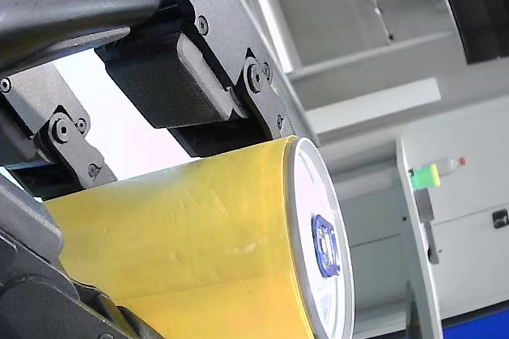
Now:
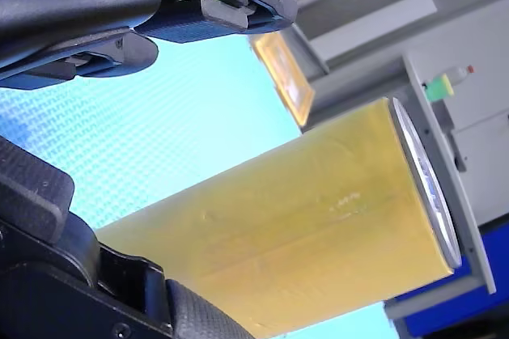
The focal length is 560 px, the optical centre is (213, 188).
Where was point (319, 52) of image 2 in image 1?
[312, 124]
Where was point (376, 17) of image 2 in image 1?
[377, 96]
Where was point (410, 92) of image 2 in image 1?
[395, 176]
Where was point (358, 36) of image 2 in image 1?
[355, 112]
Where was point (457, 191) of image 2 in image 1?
[425, 282]
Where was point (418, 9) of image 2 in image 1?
[421, 94]
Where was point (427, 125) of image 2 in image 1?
[406, 211]
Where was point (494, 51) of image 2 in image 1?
[490, 147]
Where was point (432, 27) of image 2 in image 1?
[432, 114]
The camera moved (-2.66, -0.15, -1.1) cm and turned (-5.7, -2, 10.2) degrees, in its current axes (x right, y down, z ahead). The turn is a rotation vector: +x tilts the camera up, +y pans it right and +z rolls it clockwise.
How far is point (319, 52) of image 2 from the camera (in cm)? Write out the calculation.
In image 1: (312, 124)
Lens distortion: too large to triangulate
Estimated depth ≈ 254.9 cm
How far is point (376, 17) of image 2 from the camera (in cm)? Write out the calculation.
In image 1: (377, 96)
Lens distortion: too large to triangulate
Estimated depth ≈ 240.3 cm
